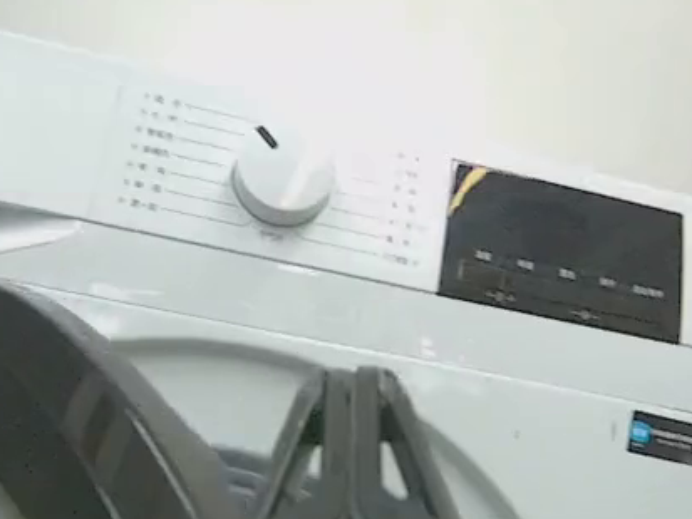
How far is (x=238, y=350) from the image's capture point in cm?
43.6

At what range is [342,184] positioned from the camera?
0.458 m

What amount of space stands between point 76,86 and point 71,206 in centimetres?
6.4

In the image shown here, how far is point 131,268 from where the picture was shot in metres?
0.426

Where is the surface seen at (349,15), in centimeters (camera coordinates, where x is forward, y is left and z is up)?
(88.6, -0.3, 25.0)

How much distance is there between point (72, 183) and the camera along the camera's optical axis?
0.426 metres

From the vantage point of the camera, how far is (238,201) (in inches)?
17.41

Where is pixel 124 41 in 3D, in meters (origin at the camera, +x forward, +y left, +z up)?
(0.847, 0.219, 0.214)

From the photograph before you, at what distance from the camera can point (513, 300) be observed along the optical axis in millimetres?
463

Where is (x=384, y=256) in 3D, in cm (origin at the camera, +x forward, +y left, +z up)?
(45.4, -2.1, 0.0)

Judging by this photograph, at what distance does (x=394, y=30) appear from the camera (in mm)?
889

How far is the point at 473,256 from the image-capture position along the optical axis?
0.464 m

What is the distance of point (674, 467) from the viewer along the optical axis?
46.4 centimetres

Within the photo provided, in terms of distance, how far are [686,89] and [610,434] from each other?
588mm

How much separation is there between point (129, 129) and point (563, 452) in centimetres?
29.4
